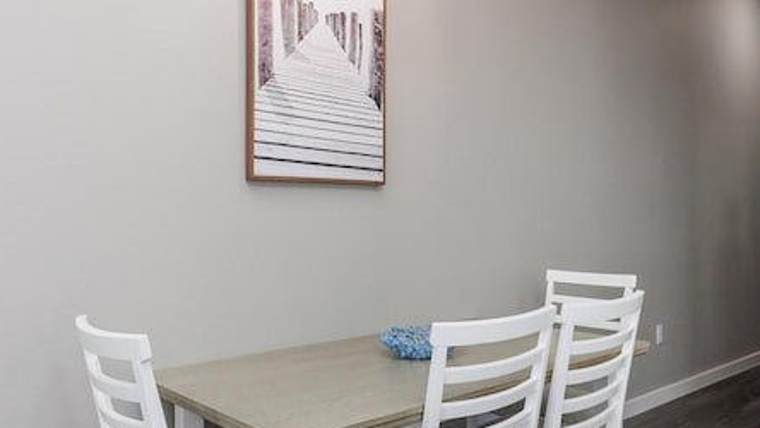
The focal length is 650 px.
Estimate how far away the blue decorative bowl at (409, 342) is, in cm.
199.6
